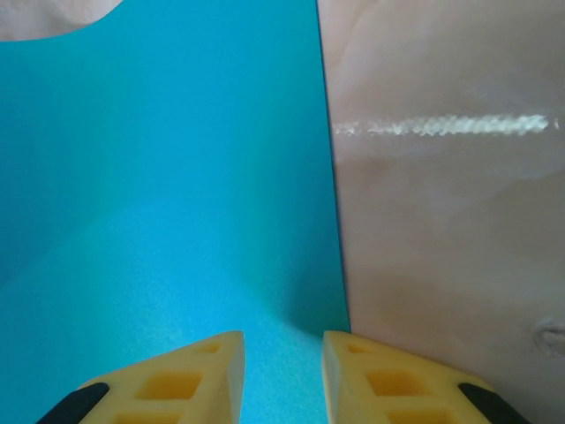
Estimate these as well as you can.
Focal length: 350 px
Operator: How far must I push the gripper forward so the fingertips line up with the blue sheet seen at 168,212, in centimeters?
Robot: 3.6
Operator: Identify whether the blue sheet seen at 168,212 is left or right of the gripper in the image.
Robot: left
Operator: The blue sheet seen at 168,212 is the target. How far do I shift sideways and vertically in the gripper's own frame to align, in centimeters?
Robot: left: 3.9; up: 2.3
